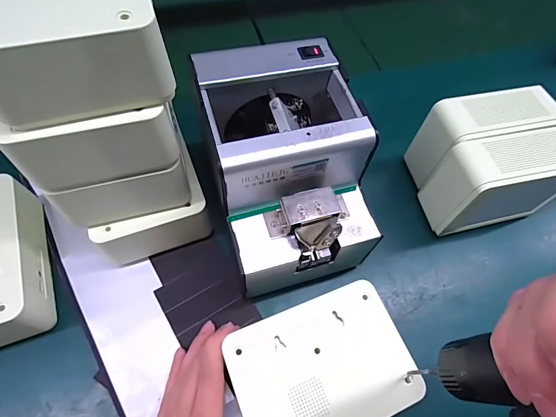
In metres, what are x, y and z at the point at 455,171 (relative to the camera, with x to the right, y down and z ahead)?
(0.172, -0.036, 0.337)

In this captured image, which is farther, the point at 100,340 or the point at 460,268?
the point at 460,268

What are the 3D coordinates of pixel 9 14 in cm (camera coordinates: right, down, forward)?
(-14.0, -10.1, 19.2)

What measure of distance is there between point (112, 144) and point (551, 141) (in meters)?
0.396

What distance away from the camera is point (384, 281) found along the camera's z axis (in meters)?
0.370

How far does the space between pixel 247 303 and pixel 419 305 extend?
176mm

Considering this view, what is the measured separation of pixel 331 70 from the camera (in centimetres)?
31.0

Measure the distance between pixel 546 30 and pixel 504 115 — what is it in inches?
14.79

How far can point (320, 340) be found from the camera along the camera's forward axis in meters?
0.287

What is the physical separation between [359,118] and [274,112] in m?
0.070

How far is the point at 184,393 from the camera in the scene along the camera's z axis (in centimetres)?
27.7

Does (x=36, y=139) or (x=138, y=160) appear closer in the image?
(x=36, y=139)

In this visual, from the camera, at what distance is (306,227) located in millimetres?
287

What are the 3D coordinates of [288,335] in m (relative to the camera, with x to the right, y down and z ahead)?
(0.009, 0.103, 0.288)

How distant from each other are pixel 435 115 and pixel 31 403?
450 millimetres

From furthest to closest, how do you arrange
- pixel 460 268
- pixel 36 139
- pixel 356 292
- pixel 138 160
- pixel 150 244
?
pixel 460 268 → pixel 150 244 → pixel 356 292 → pixel 138 160 → pixel 36 139

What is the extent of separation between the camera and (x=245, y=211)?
0.301 meters

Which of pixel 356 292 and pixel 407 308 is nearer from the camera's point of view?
pixel 356 292

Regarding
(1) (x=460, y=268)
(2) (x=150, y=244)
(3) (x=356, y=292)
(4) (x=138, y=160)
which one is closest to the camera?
(4) (x=138, y=160)

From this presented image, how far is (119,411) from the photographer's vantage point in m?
0.301

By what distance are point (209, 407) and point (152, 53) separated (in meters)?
0.241

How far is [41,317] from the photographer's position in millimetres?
310

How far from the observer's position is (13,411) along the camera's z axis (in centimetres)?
29.7
